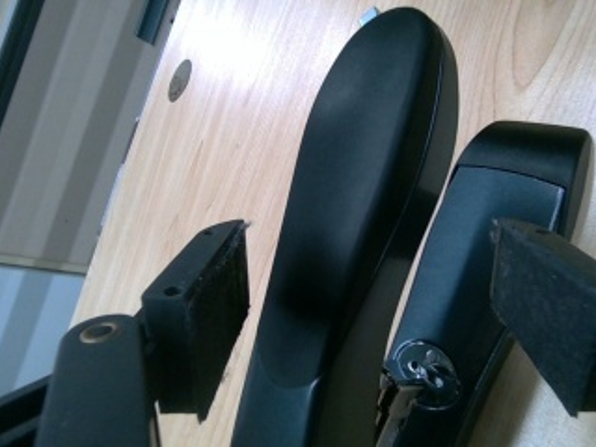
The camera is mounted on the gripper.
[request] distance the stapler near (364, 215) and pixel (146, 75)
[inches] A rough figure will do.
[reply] 64
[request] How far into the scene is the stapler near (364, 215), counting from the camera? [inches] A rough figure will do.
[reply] 3
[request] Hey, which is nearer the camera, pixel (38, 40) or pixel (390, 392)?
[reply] pixel (390, 392)
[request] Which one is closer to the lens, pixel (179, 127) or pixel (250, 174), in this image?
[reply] pixel (250, 174)
